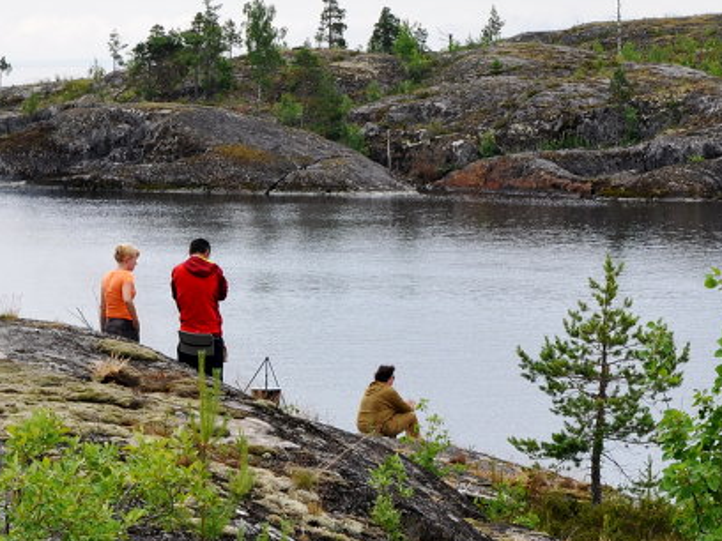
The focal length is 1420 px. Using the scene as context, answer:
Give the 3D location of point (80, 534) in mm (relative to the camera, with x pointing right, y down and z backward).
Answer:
(-1755, 1652, -8842)

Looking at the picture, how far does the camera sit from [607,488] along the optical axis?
2690 centimetres

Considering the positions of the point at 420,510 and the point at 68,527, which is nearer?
the point at 68,527

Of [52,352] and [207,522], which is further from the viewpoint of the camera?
[52,352]

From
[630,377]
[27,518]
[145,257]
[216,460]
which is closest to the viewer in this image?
[27,518]

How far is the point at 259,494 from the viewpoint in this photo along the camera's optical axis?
546 inches

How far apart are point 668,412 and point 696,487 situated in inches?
22.2

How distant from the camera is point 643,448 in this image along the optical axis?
3744 cm

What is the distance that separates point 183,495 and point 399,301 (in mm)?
50816

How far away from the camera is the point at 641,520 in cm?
2039

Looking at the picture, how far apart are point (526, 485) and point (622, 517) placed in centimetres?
297

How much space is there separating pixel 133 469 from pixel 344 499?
613cm

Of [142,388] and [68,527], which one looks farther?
[142,388]

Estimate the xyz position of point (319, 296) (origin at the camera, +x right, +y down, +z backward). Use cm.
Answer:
(-184, 112, -6215)

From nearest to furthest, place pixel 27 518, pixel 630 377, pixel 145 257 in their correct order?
pixel 27 518 → pixel 630 377 → pixel 145 257

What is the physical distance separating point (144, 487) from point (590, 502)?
13793 mm

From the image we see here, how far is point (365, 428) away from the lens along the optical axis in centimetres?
2235

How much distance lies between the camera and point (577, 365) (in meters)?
26.9

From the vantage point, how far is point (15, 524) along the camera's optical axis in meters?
8.91

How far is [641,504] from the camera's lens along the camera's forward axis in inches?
875

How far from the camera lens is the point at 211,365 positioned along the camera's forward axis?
1989cm

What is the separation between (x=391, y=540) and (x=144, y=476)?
602 cm

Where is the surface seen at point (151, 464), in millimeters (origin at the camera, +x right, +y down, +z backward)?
(-1349, 1243, -9100)
